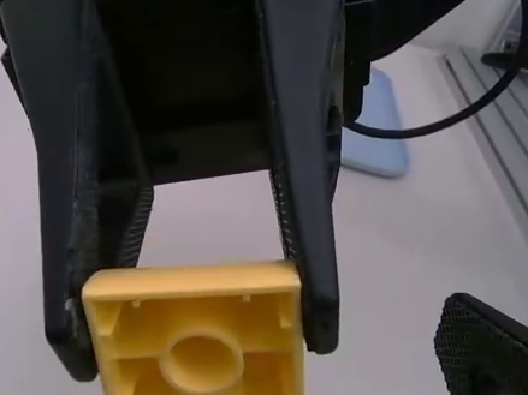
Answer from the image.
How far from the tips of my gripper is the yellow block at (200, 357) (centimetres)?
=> 2cm
